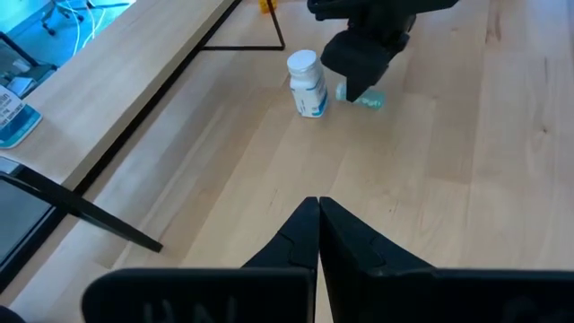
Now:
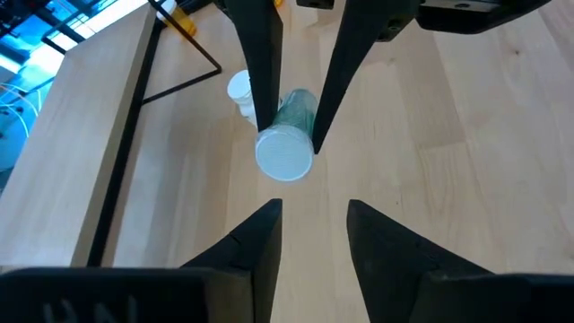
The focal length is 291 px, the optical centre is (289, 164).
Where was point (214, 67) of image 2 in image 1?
[279, 43]
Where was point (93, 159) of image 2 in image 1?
[156, 63]
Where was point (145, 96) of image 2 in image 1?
[207, 44]
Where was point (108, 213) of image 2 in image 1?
[133, 124]
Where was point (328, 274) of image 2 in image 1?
hidden
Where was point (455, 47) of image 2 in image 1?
[494, 107]
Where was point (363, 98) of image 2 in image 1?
[397, 117]
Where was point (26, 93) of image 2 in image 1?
[92, 7]
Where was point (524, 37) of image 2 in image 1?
[556, 122]
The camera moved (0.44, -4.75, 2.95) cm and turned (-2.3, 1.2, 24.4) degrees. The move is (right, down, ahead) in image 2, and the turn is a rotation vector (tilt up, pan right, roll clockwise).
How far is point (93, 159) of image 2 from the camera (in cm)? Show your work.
In image 1: (156, 63)
Lens distortion: small
With the camera's turn undone = (156, 63) rotated by (2.3, -1.2, -24.4) degrees = (114, 116)
Shift in y = 116 - 159 = -43 px
Pixels from centre = 116 - 164 = -48 px
Depth = (focal length * move down - pixels from centre * move ahead) / shift = (291 * (-4.75) - (-48) * 2.95) / (-43) = (-1382.25 - (-141.6)) / (-43) = -1240.65 / (-43) = 28.9 cm
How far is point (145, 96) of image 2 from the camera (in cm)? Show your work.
In image 1: (207, 44)
Lens distortion: small
With the camera's turn undone = (207, 44) rotated by (2.3, -1.2, -24.4) degrees = (153, 77)
Shift in y = 77 - 96 = -19 px
Pixels from centre = 77 - 164 = -87 px
Depth = (focal length * move down - pixels from centre * move ahead) / shift = (291 * (-4.75) - (-87) * 2.95) / (-19) = (-1382.25 - (-256.65)) / (-19) = -1125.6 / (-19) = 59.2 cm
